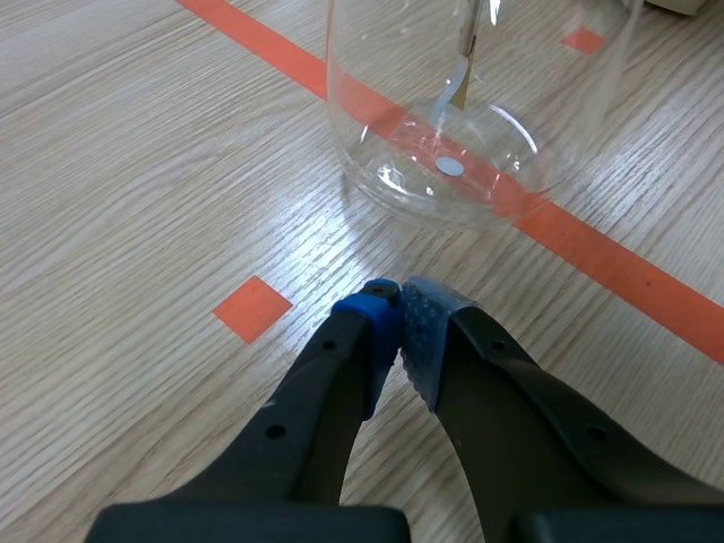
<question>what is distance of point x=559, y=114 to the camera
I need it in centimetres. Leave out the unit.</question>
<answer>19.6</answer>
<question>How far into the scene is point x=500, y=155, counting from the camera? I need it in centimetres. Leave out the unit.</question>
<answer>18.3</answer>
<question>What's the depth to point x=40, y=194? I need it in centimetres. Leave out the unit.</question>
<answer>18.1</answer>
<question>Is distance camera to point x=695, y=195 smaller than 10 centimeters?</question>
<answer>No.</answer>
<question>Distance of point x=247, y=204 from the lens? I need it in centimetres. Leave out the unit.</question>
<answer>17.4</answer>
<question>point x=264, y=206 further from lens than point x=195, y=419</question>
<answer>Yes.</answer>
